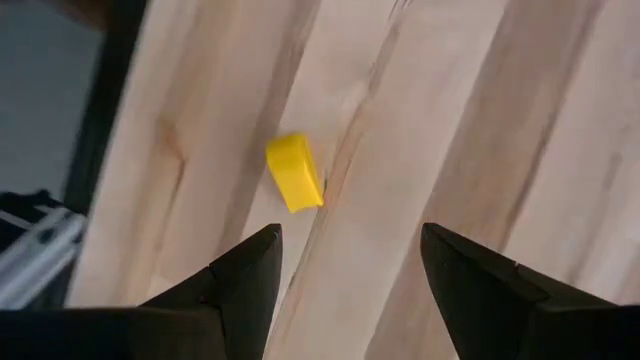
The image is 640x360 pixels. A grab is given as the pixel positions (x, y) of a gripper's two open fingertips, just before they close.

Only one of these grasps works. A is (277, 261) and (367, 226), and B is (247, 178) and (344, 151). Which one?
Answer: B

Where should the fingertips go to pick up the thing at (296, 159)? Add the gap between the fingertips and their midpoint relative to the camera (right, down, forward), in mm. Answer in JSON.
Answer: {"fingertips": [[260, 184], [335, 162]], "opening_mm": 42, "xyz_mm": [-15, -4, 173]}

